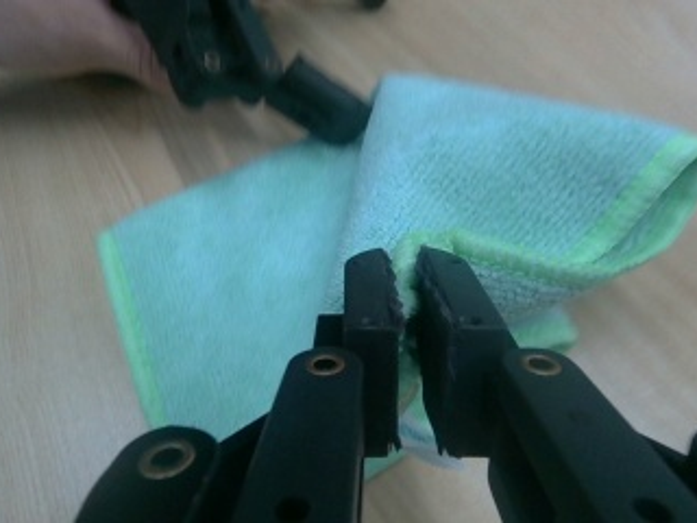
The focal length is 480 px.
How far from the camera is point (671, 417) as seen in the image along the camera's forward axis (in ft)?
0.441

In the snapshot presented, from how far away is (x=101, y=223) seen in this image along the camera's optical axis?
0.202 meters

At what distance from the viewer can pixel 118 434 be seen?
0.516 feet

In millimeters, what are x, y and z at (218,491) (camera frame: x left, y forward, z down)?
(15, 54, 26)

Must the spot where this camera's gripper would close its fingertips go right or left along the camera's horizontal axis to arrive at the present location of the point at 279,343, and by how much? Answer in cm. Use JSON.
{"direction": "left", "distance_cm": 3.5}

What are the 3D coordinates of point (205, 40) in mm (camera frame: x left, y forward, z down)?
(48, 161, -75)

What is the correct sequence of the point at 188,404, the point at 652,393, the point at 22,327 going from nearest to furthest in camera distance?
the point at 652,393, the point at 188,404, the point at 22,327

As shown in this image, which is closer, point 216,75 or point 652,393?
point 652,393

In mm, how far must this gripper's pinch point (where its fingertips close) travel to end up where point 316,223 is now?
79

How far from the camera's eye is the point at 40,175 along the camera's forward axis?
22.2 centimetres

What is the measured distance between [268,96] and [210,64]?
0.079 ft

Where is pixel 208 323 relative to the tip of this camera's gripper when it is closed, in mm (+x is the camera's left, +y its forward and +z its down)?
(62, 60, 16)

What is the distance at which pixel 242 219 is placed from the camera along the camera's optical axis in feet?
0.631

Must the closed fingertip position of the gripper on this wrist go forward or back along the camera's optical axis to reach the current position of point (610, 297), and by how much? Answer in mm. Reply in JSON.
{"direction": "forward", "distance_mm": 42}

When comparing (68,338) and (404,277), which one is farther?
(68,338)

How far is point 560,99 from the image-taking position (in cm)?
20.0

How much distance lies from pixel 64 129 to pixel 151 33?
0.324ft

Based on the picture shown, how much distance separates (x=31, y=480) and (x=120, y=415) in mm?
32

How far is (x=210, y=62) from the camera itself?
0.528 feet

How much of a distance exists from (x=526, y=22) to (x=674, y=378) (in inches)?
6.91

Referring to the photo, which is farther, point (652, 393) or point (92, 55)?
point (92, 55)

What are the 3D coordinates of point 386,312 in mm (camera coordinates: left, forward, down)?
(-6, 77, 8)

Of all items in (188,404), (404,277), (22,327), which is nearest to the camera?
(404,277)

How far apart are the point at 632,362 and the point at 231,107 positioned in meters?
0.196

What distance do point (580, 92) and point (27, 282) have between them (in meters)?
0.244

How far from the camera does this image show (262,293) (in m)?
0.175

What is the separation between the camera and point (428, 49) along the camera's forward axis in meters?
0.227
